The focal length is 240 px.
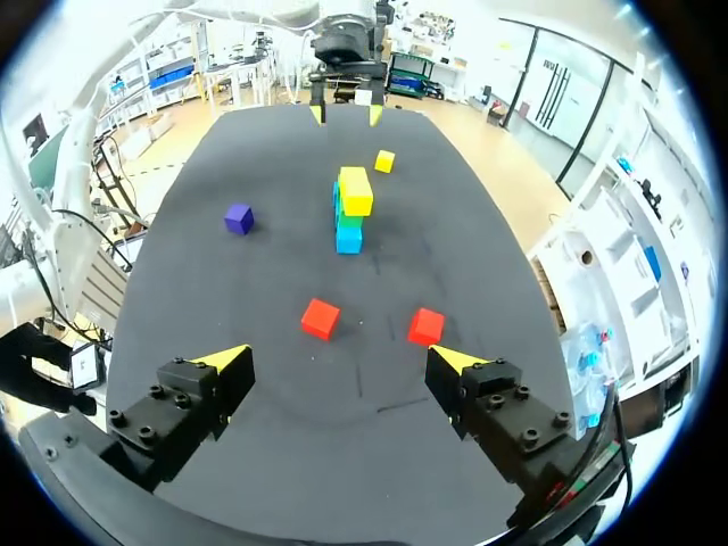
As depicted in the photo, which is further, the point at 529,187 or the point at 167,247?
the point at 529,187

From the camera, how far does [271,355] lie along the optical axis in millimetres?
238

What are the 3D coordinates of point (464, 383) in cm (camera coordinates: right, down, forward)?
(4.0, 4.1, 6.9)

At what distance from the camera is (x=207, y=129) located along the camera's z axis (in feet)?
6.856

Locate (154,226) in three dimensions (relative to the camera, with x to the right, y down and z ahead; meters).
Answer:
(-0.342, -0.067, 0.317)

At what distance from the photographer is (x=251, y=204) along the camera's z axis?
36.0cm

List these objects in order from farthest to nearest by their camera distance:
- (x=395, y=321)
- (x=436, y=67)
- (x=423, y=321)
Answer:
(x=436, y=67) > (x=395, y=321) > (x=423, y=321)

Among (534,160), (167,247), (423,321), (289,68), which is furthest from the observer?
(289,68)

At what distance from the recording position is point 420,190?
1.377 ft

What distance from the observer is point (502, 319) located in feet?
0.940

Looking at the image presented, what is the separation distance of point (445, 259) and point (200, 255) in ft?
1.164

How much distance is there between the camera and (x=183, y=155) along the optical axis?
5.853 feet

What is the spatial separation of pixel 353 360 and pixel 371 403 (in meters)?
0.052

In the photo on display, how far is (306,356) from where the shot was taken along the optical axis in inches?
9.52

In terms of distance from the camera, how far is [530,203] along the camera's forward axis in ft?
6.195

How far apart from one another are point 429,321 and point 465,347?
0.240ft

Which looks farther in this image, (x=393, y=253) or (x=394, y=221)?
(x=394, y=221)

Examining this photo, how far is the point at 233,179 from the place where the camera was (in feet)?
1.292

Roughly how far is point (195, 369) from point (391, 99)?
3.993 metres

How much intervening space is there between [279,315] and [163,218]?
294 mm

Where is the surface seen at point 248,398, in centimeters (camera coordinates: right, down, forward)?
(-10.4, 14.0, 20.7)

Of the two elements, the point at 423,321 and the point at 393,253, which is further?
the point at 393,253

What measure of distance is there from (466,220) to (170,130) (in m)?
3.600
